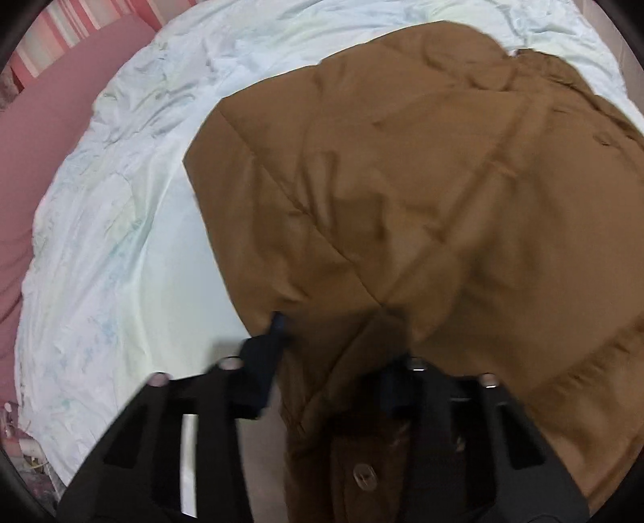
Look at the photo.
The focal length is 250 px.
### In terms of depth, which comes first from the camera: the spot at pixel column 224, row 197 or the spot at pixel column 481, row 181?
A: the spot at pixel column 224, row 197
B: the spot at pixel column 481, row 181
B: the spot at pixel column 481, row 181

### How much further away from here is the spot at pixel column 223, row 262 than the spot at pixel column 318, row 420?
2 inches.

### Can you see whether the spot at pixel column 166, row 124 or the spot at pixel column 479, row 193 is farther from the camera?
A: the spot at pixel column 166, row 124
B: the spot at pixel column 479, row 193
A: the spot at pixel column 166, row 124

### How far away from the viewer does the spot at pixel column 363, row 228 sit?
5 inches.

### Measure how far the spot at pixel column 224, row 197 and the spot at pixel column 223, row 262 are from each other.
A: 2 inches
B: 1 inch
A: 2 inches

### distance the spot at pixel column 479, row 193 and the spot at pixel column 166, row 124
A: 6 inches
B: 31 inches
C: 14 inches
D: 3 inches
C: 14 inches

